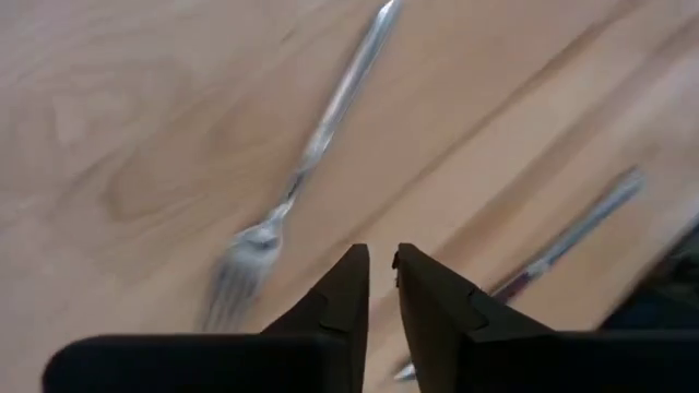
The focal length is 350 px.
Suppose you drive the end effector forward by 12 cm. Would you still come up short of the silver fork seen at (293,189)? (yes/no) No
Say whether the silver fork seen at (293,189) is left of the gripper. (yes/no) Yes
